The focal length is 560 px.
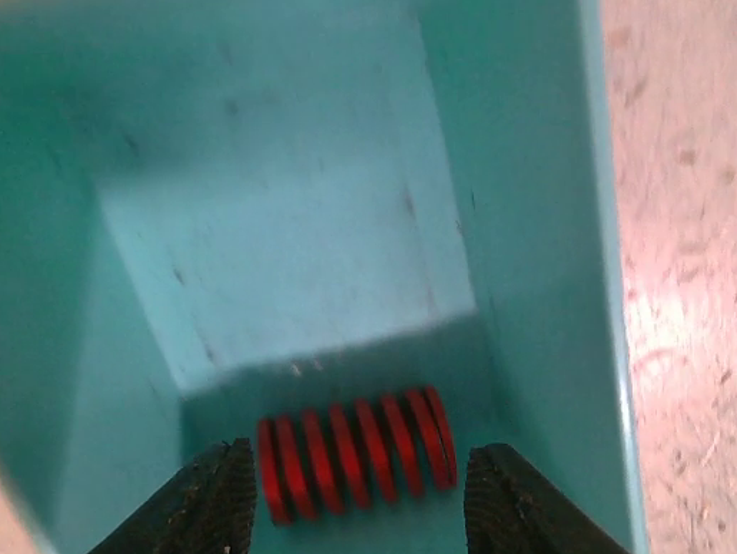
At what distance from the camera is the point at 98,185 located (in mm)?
140

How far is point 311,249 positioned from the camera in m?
0.153

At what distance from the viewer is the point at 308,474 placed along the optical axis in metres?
0.151

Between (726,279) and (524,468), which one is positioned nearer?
(524,468)

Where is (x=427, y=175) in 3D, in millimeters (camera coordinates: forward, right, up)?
(151, 16, 27)

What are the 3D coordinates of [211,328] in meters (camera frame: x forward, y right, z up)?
(0.157, -0.045, -0.015)

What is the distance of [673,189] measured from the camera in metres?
0.165

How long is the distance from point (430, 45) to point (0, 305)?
10.9 centimetres

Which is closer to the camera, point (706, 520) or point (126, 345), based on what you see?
point (126, 345)

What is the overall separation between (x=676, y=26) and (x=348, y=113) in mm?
91

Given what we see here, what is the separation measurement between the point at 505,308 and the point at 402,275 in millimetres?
31

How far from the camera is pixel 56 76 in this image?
12.9cm

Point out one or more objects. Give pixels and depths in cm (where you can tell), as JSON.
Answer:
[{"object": "teal bin", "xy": [525, 216]}, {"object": "red spring", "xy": [354, 451], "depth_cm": 15.1}]

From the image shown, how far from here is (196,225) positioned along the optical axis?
147 millimetres

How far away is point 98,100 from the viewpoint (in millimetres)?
134

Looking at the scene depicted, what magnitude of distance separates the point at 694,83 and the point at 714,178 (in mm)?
29

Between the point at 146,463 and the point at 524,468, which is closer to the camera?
the point at 524,468

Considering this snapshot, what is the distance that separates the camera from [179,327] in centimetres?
15.6
